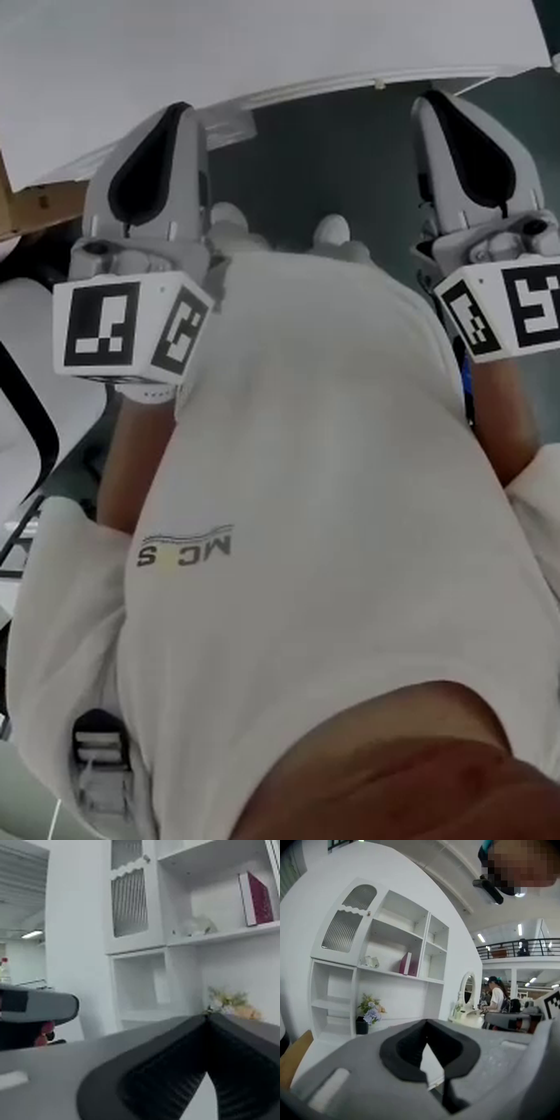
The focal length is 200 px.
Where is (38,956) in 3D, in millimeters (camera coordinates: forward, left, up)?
(4931, 2416, 463)

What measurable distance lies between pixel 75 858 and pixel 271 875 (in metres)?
1.419

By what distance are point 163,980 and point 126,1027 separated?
28.6 centimetres

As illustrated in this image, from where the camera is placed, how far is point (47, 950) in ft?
5.938

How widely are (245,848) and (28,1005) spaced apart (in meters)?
0.760

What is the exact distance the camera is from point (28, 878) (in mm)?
2357

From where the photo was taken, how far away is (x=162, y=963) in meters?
1.008

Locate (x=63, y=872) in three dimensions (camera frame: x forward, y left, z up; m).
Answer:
(1.551, 0.670, 0.815)

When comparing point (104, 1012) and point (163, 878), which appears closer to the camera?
point (163, 878)

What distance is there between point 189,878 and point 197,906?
14.2cm

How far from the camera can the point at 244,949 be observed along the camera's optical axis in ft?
2.409

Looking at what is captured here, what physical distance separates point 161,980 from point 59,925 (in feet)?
3.427

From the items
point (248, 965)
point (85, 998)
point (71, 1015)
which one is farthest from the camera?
point (85, 998)

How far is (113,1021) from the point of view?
130.6 cm

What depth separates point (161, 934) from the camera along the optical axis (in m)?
0.681

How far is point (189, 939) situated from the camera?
0.632 m

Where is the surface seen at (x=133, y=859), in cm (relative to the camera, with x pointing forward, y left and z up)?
(73.7, 5.2, 47.0)

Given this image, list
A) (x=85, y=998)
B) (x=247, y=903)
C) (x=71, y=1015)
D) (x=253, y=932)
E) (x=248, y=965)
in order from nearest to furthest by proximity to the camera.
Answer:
(x=71, y=1015) → (x=247, y=903) → (x=253, y=932) → (x=248, y=965) → (x=85, y=998)

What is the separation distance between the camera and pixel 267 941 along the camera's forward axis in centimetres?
66.8

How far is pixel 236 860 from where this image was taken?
64.5 cm

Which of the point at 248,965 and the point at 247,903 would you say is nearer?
the point at 247,903

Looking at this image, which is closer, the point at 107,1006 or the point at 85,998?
the point at 107,1006

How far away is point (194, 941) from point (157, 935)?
0.456 feet
